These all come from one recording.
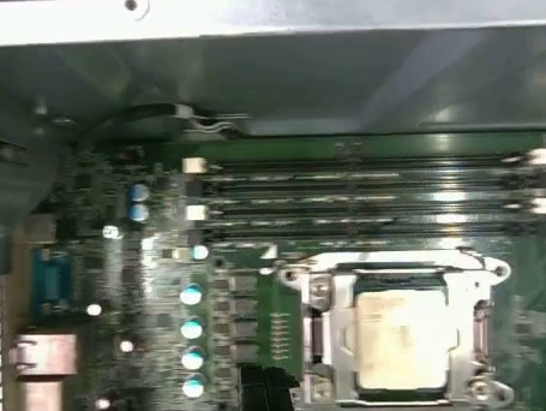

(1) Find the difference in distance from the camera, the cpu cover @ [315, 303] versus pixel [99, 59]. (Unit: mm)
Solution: 98
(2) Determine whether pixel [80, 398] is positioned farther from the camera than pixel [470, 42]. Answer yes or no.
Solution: yes
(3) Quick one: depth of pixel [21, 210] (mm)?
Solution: 160
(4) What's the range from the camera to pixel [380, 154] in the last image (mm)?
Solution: 220
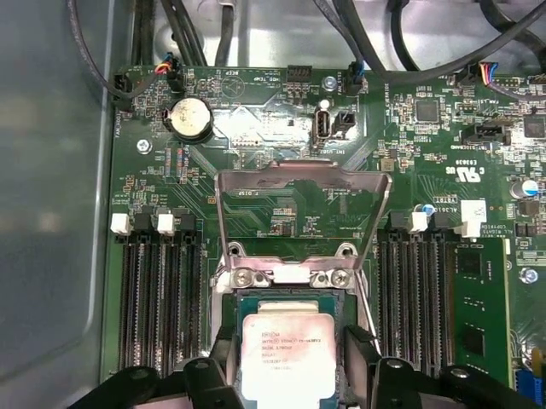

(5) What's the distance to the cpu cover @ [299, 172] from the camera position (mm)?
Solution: 169
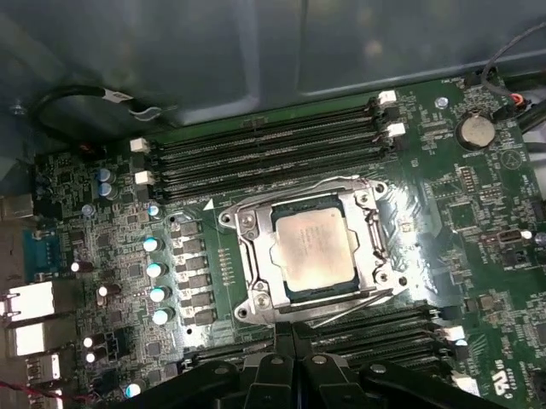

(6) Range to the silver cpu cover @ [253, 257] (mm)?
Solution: 195
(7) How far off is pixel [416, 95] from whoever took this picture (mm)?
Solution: 214
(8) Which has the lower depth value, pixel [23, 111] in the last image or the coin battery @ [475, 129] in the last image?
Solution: pixel [23, 111] in the last image
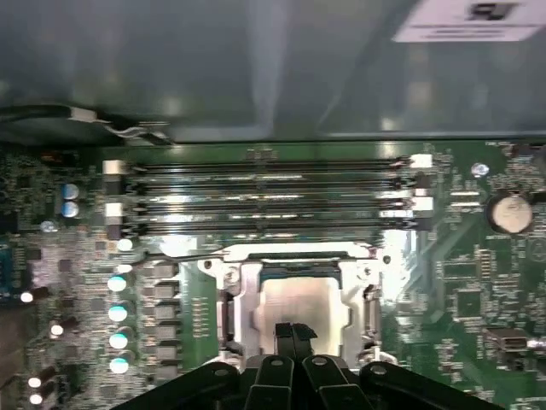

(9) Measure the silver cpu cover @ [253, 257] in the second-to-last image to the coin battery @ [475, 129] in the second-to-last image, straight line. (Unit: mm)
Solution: 154
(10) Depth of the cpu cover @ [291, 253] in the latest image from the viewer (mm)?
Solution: 176
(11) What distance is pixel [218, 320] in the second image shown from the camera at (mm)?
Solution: 161
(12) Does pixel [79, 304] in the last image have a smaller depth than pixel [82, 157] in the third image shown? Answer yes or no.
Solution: yes
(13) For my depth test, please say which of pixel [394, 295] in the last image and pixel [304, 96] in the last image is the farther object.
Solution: pixel [394, 295] in the last image
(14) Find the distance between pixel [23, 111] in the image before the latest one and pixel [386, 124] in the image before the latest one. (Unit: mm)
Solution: 191
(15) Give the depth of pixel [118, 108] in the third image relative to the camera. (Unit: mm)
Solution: 183
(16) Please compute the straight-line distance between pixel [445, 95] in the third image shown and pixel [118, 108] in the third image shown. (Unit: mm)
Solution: 197
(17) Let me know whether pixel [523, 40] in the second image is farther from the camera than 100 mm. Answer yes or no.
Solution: yes
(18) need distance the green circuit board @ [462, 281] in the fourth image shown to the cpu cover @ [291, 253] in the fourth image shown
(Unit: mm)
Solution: 94
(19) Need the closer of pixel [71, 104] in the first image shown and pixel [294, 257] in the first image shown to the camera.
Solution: pixel [71, 104] in the first image shown
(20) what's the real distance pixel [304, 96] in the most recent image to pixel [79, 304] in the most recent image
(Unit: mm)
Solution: 154
